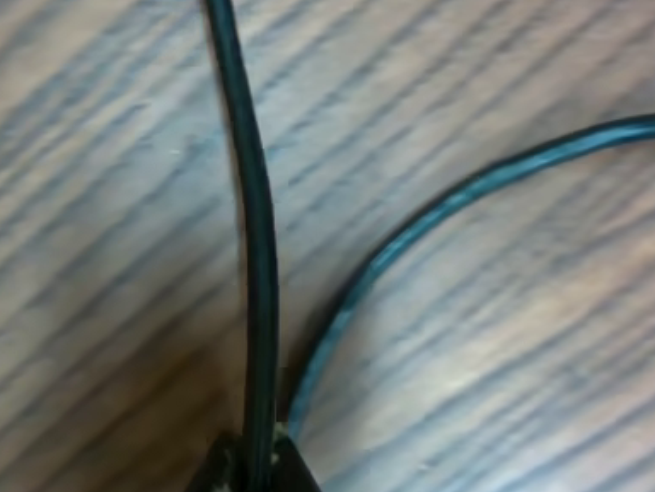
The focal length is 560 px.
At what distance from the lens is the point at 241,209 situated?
0.373 ft

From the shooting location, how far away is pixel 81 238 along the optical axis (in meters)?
0.108

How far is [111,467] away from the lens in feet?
0.349

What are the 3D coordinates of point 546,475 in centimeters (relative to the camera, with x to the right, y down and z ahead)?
(4.5, 4.8, 12.0)

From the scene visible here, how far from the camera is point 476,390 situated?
0.389ft

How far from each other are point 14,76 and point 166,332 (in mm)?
62

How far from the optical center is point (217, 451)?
3.19 inches

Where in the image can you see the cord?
[260,214]

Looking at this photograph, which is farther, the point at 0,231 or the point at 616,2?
the point at 616,2

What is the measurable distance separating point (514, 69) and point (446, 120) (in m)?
0.019

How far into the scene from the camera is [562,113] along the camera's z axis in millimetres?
125

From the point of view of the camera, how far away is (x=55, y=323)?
0.107 metres

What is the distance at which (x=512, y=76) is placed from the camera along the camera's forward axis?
0.124 metres

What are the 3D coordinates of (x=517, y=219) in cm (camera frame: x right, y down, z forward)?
(3.9, -0.5, 12.2)

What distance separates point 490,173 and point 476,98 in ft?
0.053

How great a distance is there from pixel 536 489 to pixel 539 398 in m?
0.019
